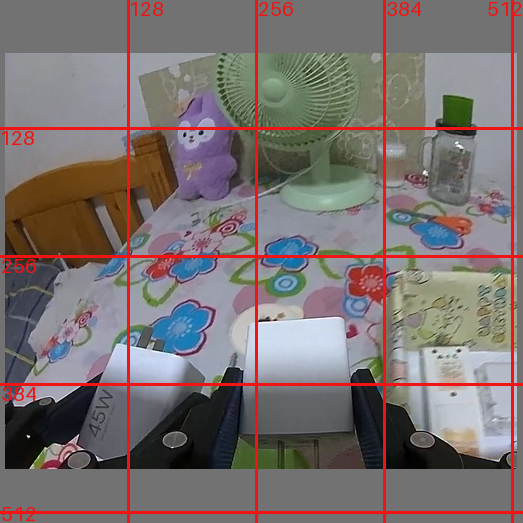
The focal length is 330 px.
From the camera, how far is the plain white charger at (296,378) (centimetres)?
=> 10.6
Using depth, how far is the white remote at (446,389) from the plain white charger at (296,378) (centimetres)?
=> 17.9
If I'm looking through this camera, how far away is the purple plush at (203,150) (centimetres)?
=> 60.0
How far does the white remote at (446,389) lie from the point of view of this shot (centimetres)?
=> 21.1
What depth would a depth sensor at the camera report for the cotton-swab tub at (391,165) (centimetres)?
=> 54.4
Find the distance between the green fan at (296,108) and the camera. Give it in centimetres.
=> 40.4
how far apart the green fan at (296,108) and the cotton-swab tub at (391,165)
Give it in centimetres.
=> 23.9
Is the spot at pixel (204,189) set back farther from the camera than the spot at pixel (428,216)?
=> yep
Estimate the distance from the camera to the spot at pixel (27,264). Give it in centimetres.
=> 93.5
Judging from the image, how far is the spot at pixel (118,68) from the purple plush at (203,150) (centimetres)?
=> 33.1
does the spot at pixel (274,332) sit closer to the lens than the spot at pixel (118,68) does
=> yep
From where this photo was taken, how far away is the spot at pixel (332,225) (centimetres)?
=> 48.9
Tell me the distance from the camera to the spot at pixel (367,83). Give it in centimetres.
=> 53.9
